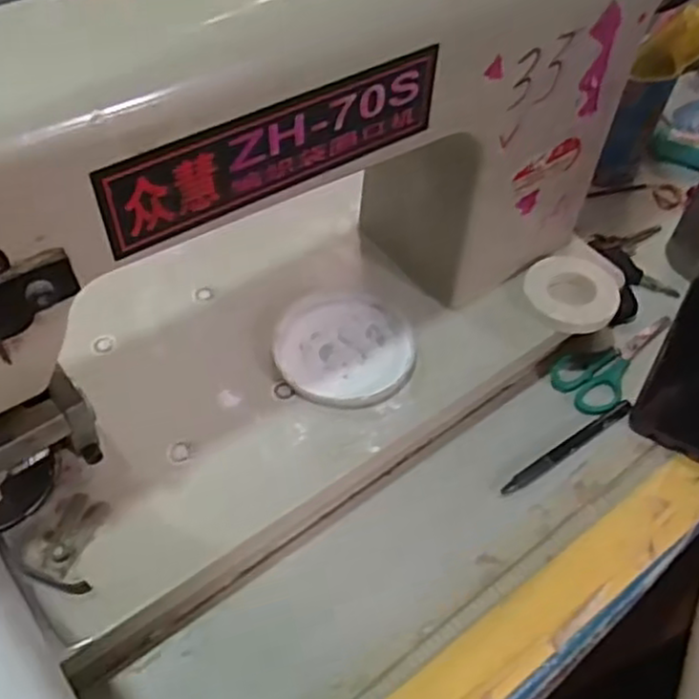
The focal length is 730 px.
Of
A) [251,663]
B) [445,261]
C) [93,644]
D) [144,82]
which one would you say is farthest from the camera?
[445,261]

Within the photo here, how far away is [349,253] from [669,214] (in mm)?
313

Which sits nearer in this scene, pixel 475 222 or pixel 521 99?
pixel 521 99

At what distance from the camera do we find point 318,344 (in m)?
0.484

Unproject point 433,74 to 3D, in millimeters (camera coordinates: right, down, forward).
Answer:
(39, -127, 336)

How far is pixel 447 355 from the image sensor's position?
49.4 centimetres

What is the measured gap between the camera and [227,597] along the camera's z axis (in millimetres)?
438

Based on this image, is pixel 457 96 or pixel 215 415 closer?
pixel 457 96

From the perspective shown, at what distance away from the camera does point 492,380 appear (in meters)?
0.496

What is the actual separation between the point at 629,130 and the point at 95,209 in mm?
531

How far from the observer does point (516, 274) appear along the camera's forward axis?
525 mm

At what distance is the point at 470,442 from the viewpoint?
1.655ft

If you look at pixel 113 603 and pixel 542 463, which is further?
pixel 542 463

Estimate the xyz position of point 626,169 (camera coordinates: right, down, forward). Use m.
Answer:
(0.261, -0.169, 0.681)

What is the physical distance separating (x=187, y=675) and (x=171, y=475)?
0.371 feet

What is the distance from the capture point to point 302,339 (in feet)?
1.593

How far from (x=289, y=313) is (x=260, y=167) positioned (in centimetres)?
19.3

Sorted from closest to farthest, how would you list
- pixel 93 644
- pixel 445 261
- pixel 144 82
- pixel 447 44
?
pixel 144 82 < pixel 447 44 < pixel 93 644 < pixel 445 261

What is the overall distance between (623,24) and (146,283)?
341 mm

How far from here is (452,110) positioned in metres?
0.364

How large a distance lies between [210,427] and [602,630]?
0.268 metres

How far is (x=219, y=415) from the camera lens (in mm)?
448

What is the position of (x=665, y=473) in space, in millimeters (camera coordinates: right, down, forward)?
(218, 85, 501)
